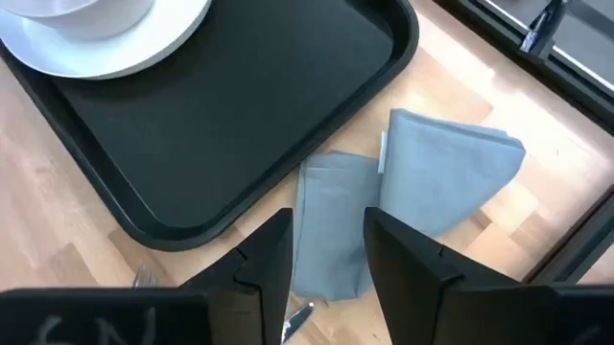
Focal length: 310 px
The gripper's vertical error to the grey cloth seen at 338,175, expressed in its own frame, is 4.9 cm down.
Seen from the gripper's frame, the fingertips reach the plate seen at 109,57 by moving 22.7 cm left, 5.5 cm up and 26.9 cm forward.
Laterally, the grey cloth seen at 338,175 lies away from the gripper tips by 2.0 cm right.
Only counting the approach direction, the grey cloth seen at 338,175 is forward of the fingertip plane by 17.5 cm.
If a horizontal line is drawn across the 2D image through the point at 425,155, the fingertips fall below it.
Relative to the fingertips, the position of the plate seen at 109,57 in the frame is higher.
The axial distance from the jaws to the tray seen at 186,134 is 21.8 cm.
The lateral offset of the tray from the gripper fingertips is 13.2 cm left.
